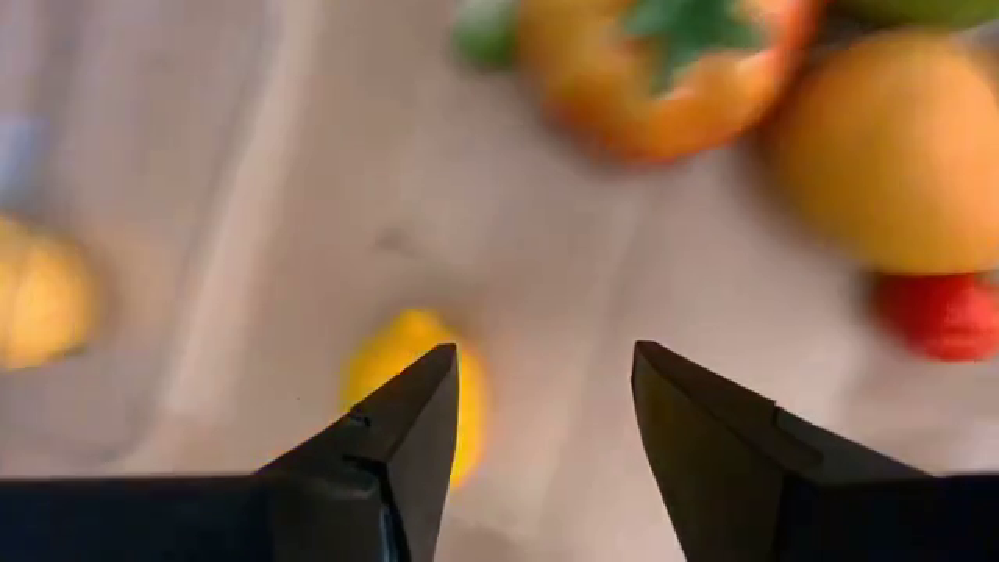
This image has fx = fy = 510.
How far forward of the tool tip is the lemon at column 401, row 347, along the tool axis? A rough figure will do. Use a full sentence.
Ignoring sideways offset, the lemon at column 401, row 347 is ahead of the fingertips along the gripper's axis by 3 inches.

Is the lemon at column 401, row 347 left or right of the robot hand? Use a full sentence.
In this image, the lemon at column 401, row 347 sits on the gripper's left.

